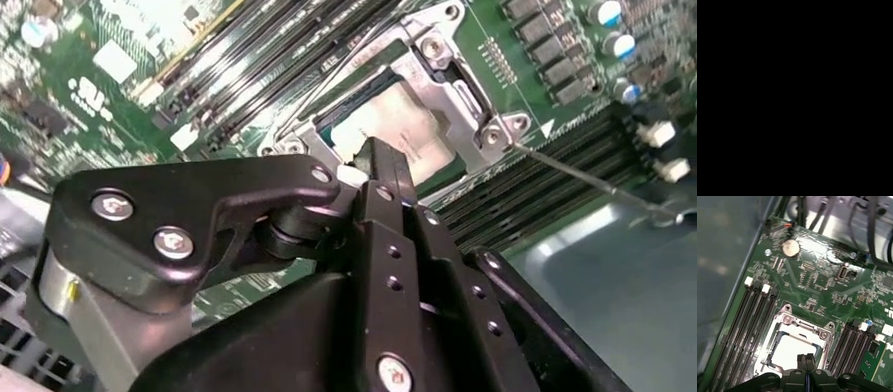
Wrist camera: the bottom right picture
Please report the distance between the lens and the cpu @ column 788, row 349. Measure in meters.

approx. 0.184 meters

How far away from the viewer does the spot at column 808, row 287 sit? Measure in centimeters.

approx. 19.3 centimeters

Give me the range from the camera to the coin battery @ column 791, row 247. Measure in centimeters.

approx. 18.7 centimeters

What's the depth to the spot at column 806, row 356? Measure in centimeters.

approx. 14.2 centimeters

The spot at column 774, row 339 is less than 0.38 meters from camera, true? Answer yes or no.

yes

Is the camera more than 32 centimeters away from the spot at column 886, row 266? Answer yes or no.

no

